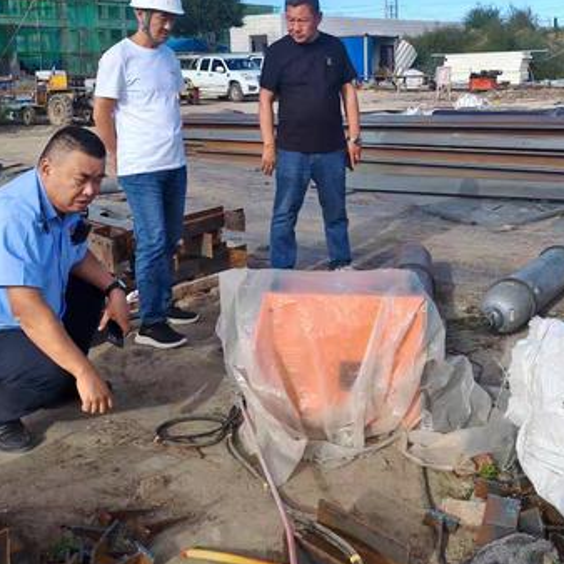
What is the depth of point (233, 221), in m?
5.46
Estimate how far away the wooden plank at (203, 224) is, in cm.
502.3
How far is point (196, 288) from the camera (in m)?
4.91
